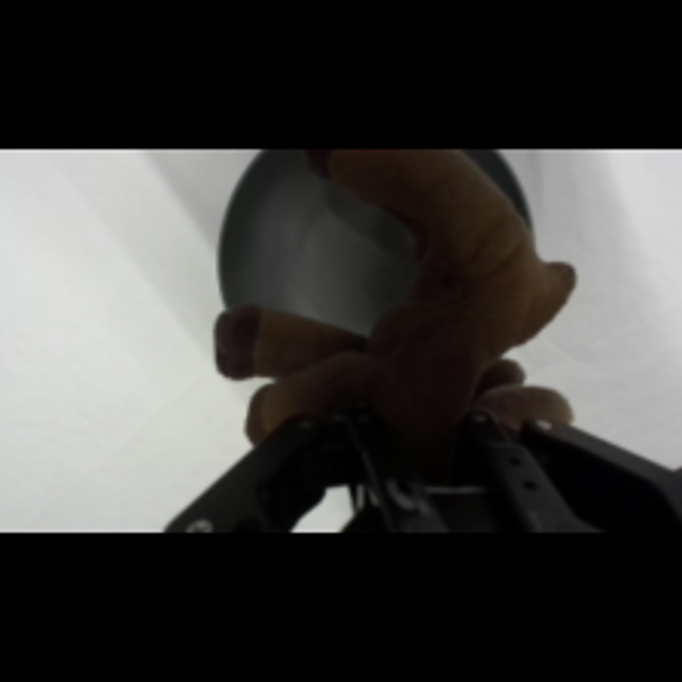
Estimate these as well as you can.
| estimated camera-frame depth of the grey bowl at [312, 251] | 25.8 centimeters |
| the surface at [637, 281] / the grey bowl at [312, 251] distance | 23.2 centimeters |
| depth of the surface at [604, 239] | 25.3 centimeters |
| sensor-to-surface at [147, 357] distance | 29.5 centimeters |
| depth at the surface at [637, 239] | 25.2 centimeters |
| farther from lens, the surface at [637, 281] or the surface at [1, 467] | the surface at [1, 467] |
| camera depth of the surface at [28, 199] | 25.8 centimeters |
